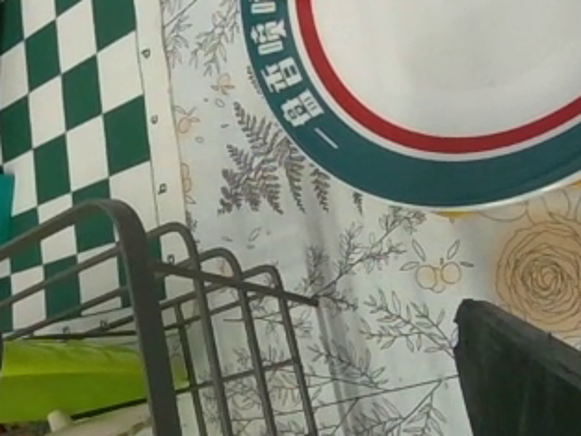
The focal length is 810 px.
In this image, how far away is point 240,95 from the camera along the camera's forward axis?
0.381 meters

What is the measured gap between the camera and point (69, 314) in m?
0.451

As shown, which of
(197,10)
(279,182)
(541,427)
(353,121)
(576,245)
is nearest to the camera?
(541,427)

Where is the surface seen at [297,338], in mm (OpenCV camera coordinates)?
(2, 53, 352)

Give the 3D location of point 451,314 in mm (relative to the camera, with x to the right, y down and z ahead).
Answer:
(59, 36, 305)

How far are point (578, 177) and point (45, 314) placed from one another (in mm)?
337

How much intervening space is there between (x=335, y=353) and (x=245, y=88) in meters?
0.131

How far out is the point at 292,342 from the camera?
1.061 feet

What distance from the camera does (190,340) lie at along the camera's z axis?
1.294 feet

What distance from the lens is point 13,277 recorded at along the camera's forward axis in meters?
0.501

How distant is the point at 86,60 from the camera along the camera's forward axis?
1.517 ft

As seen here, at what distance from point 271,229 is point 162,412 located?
14.0 centimetres

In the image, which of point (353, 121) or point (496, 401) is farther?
point (353, 121)

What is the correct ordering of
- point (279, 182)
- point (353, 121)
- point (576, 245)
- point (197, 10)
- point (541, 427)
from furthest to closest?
point (197, 10) > point (279, 182) > point (353, 121) > point (576, 245) > point (541, 427)

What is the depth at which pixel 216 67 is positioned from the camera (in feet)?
1.287

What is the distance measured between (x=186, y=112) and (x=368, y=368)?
16.2cm

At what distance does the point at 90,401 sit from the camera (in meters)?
0.347

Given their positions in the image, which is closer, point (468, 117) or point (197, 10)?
point (468, 117)

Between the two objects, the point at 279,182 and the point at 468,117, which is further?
the point at 279,182

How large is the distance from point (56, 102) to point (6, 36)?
82 millimetres

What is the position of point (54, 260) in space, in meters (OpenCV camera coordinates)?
(-0.142, 0.026, 0.474)

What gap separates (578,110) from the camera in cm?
25.6
